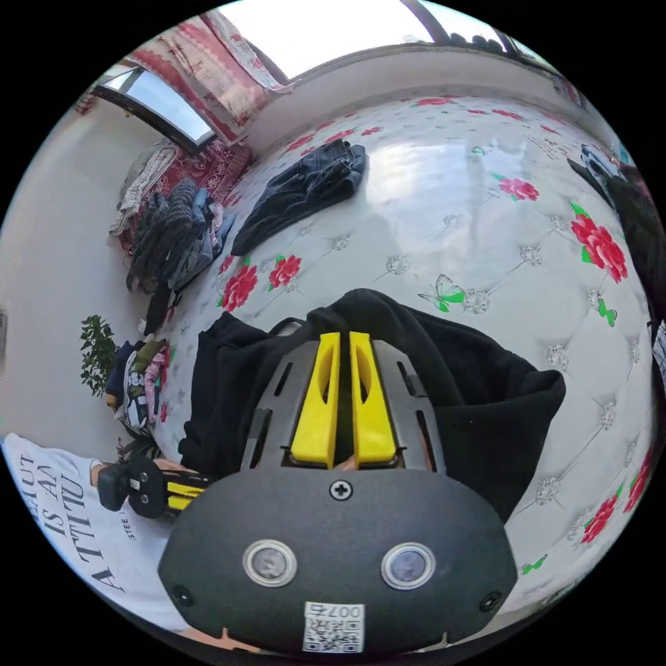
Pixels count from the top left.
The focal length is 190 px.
depth from camera for the spot at pixel (268,277)
Use cm. Roughly is fine. Tell me briefly. Answer: Its depth is about 37 centimetres.
The spot at pixel (346,180) — depth? Use cm. Roughly is fine. Tell me briefly. Answer: Looks like 30 centimetres.
Which is closer to where the photo was taken from, the spot at pixel (482,325) or the spot at pixel (314,236)? Tell me briefly. Answer: The spot at pixel (482,325) sits closer.
Q: distance between the spot at pixel (268,277) and the spot at pixel (314,236)? Use cm. Roughly is fine. Tell me briefly. Answer: About 12 centimetres, straight-line.
